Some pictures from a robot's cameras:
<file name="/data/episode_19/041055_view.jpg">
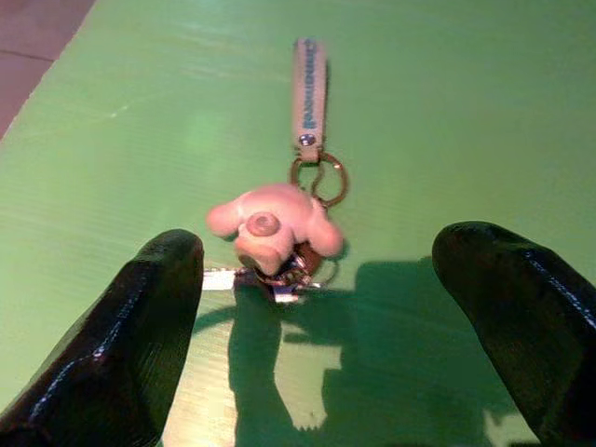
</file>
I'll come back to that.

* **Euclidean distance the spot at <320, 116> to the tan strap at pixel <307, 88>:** 0.017 m
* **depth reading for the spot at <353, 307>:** 0.134 m
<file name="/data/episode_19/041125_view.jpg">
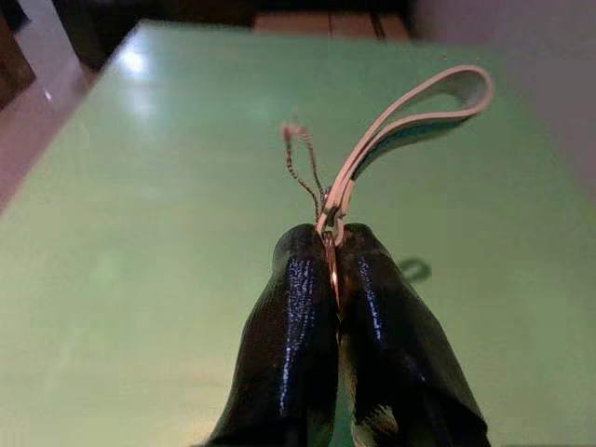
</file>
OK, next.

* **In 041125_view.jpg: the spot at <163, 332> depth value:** 0.200 m
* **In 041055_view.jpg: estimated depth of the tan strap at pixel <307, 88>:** 0.172 m
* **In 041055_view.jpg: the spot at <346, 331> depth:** 0.131 m
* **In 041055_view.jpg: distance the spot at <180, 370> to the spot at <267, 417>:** 0.053 m
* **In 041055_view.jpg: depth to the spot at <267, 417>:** 0.120 m
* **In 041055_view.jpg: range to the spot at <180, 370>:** 0.080 m
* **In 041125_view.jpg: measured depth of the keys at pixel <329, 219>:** 0.093 m
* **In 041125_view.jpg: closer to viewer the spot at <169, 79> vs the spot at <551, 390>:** The spot at <551, 390>
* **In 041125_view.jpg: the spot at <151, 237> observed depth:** 0.243 m
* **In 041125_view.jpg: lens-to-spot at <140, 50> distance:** 0.415 m
